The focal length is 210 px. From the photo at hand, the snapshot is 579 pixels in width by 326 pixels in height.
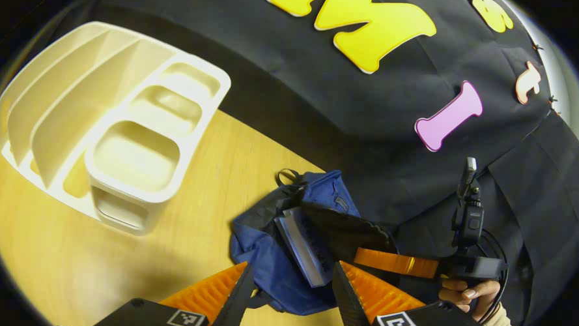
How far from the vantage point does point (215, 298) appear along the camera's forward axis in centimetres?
8.1

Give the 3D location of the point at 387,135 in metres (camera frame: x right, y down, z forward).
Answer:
(0.277, -0.096, 0.548)

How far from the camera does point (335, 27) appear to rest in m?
0.347

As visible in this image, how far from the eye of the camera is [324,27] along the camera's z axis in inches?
13.67

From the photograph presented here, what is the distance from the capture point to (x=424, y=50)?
0.357 meters

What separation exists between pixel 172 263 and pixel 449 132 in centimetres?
82.3

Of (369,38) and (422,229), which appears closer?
(369,38)

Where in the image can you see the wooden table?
(81,257)

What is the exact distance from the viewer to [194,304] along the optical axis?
0.239ft

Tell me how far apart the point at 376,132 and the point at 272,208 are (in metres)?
0.370

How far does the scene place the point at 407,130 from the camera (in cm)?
53.8

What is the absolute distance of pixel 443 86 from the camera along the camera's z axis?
43.1 centimetres

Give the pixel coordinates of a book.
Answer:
(299, 250)

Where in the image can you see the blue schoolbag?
[266, 264]

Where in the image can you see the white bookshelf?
(112, 120)

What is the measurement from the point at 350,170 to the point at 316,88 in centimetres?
32.0

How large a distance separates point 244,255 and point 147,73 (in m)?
0.358

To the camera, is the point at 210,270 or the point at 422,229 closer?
the point at 210,270

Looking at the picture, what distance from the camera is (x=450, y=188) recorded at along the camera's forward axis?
2.273 ft

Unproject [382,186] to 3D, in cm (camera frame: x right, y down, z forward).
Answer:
(32.5, 8.7, 67.3)

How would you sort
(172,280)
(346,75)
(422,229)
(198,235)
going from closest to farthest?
1. (172,280)
2. (198,235)
3. (346,75)
4. (422,229)
